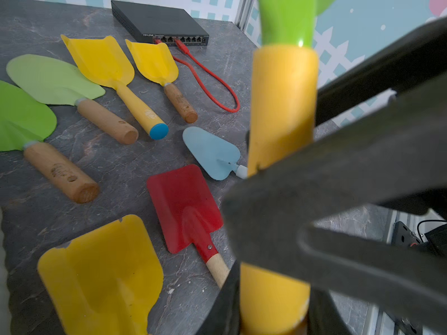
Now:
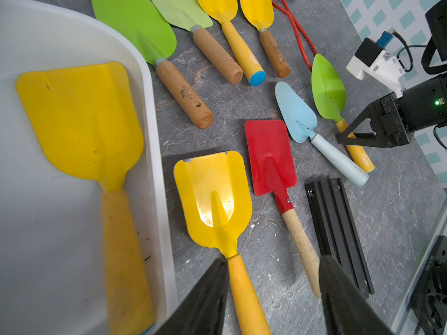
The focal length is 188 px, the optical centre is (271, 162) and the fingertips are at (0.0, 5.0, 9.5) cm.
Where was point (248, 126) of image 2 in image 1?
[150, 182]
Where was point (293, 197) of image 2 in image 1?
[222, 239]
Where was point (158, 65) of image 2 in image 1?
[24, 150]
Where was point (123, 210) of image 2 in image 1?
out of view
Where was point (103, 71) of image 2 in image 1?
out of view
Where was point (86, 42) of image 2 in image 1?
out of view
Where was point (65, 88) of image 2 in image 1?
out of view
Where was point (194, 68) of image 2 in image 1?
[83, 140]
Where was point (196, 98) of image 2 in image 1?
[71, 172]
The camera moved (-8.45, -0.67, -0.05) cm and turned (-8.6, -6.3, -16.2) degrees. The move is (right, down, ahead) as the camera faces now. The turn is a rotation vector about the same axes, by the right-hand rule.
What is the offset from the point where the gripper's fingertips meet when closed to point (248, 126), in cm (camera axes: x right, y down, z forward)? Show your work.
Match in image 1: (150, 182)
Lens distortion: small
Corrected for the turn = (150, 182) rotated by (8.6, 6.3, 16.2) degrees = (179, 124)
Disparity in x = 179 - 248 = -69 px
Pixels from centre = 179 - 271 = -92 px
Depth = (focal length * move right - pixels from centre * move ahead) / disparity = (188 * (-8.45) - (-92) * (-0.05)) / (-69) = (-1588.6 - 4.6) / (-69) = -1593.2 / (-69) = 23.1 cm
Right of the camera ~ -2.8 cm
Down from the camera ~ -4.1 cm
Offset = (right, down, depth) - fingertips = (-2.8, -4.1, 23.1) - (0.0, 5.0, 9.5) = (-2.8, -9.1, 13.6) cm
Between the fingers? no
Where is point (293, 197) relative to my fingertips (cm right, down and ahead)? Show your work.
Match in image 1: (222, 239)
Lens distortion: small
Corrected for the turn = (222, 239) rotated by (8.6, 6.3, 16.2) degrees = (231, 194)
Disparity in x = 231 - 293 = -62 px
Pixels from centre = 231 - 271 = -40 px
Depth = (focal length * move right - pixels from centre * move ahead) / disparity = (188 * (-8.45) - (-40) * (-0.05)) / (-62) = (-1588.6 - 2) / (-62) = -1590.6 / (-62) = 25.7 cm
Right of the camera ~ 3.1 cm
Down from the camera ~ 4.4 cm
Offset = (right, down, depth) - fingertips = (3.1, 4.4, 25.7) - (0.0, 5.0, 9.5) = (3.1, -0.6, 16.2) cm
Between the fingers? no
